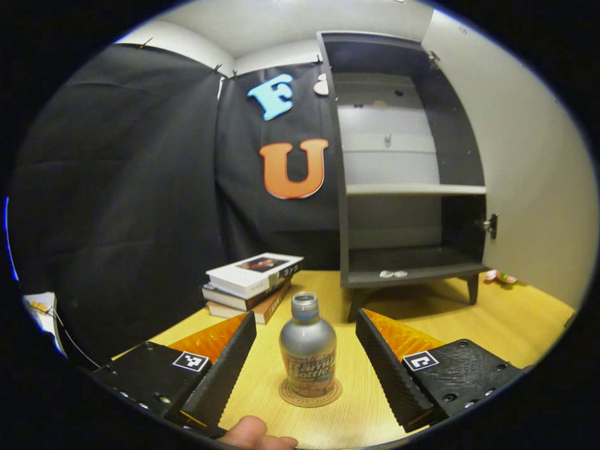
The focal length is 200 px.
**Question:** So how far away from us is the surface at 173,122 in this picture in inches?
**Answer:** 24.7 inches

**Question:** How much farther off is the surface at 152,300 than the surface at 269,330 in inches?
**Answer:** 7.1 inches

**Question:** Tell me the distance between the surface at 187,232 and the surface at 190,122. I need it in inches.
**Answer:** 22.5 inches

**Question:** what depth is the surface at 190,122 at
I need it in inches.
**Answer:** 27.9 inches

